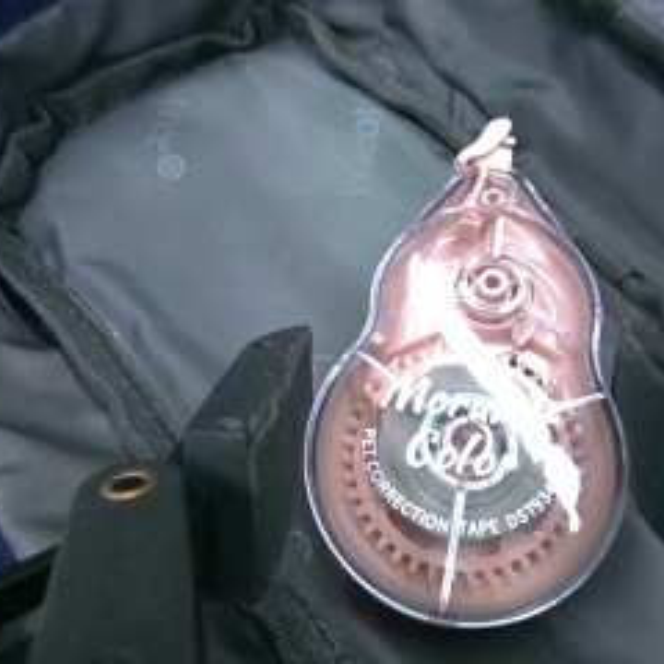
Input: Which way must the camera pan, left or right, for the correction tape to arrive at the middle of the frame?
Output: right
Input: Which border of the image, right or left, is nearer to the correction tape?
Output: right
